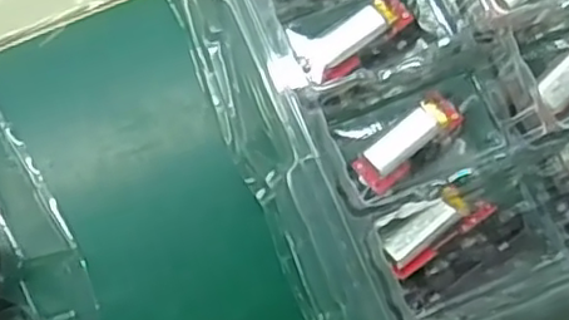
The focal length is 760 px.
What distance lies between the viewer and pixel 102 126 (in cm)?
30.6

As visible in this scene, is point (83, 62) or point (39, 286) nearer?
point (39, 286)

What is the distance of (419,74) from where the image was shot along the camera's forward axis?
28.9cm

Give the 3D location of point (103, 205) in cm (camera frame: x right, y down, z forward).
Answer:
(-7.1, 1.8, 29.7)

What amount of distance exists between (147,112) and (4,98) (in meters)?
0.058

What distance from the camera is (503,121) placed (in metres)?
0.282

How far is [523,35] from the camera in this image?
0.979ft

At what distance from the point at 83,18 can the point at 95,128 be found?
48mm

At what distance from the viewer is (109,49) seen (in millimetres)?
313

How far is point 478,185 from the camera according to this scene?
0.928ft

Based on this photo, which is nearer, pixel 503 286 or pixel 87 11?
pixel 503 286

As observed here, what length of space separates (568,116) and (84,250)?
189 mm

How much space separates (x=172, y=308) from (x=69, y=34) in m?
0.120

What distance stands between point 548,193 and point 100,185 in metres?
0.169

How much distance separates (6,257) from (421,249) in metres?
0.147

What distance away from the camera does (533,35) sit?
11.79 inches

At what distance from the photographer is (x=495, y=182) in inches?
11.06

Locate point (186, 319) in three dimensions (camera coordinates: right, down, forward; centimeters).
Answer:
(-3.8, 6.1, 29.3)

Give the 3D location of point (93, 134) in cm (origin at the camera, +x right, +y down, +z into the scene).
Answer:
(-7.7, -1.0, 30.5)

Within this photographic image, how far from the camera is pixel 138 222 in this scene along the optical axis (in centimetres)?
29.4
